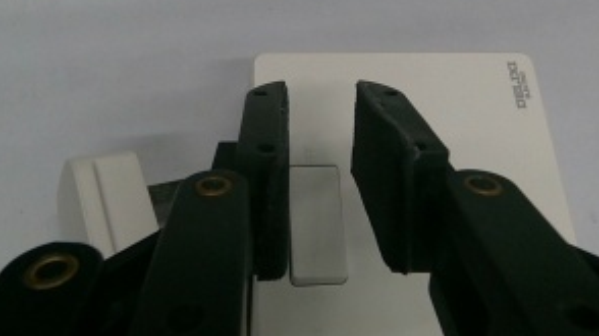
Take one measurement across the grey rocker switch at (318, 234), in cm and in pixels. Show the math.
Real size ≈ 2.9 cm
Opposite edges: (318, 165), (318, 284)
Size in the image = 284 - 165 = 119 px
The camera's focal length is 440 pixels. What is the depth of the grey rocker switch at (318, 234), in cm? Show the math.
Distance from the camera = focal length · real size / size in the image = 440 · 2.9 / 119 = 10.7 cm
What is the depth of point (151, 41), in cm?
15.3
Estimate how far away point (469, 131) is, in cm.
12.3
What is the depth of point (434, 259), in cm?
7.6
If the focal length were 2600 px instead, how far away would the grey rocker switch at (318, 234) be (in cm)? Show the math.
Distance from the camera = focal length · real size / size in the image = 2600 · 2.9 / 119 = 63.4 cm
